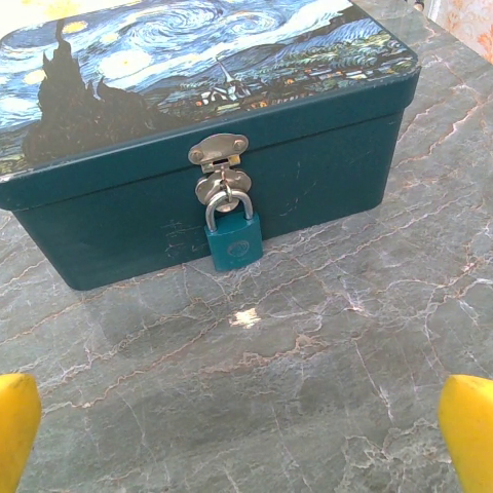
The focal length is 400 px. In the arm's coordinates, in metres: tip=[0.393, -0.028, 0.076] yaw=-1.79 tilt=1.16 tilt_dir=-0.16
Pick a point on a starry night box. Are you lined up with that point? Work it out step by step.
Starry night box: pixel (142, 117)
Going straight down, the gripper lands at: (262, 456)
Gap right in the image ≈ -0.034 m
Gap up in the image ≈ 0.099 m
Image right, in the arm's axes = (cos(yaw), sin(yaw)) = (cos(-1.79), sin(-1.79)) = (-0.217, -0.976)
Image up, in the arm's axes = (-sin(yaw), cos(yaw)) = (0.976, -0.217)
Move = gap right × image right + gap up × image up = -0.034 × (-0.217, -0.976) + 0.099 × (0.976, -0.217) = (0.104, 0.012) m
New position = tip + move = (0.393, -0.028) + (0.104, 0.012) = (0.497, -0.016) m
Distance to move = √(0.104² + 0.012²) = 0.105 m
Lined up (within 0.02 m)? 0.105 ≥ 0.02, so no
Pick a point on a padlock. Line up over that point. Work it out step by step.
Padlock: pixel (232, 233)
Going straight down, the gripper lands at: (262, 456)
Gap right in the image ≈ -0.007 m
Gap up in the image ≈ 0.083 m
Image right, in the arm's axes = (cos(yaw), sin(yaw)) = (cos(-1.79), sin(-1.79)) = (-0.217, -0.976)
Image up, in the arm's axes = (-sin(yaw), cos(yaw)) = (0.976, -0.217)
Move = gap right × image right + gap up × image up = -0.007 × (-0.217, -0.976) + 0.083 × (0.976, -0.217) = (0.083, -0.011) m
New position = tip + move = (0.393, -0.028) + (0.083, -0.011) = (0.476, -0.039) m
Distance to move = √(0.083² + (-0.011)²) = 0.084 m
Already lined up (within 0.02 m)? 0.084 ≥ 0.02, so no
